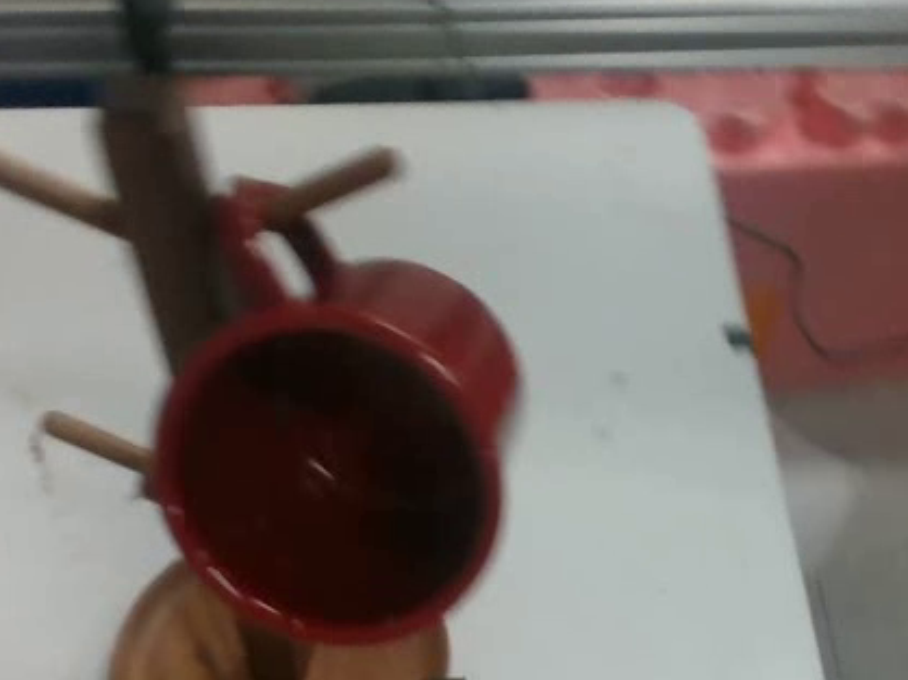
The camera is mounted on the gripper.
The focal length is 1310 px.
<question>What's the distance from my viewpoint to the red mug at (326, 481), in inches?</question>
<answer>17.0</answer>
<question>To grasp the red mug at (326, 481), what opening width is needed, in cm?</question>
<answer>9.1</answer>
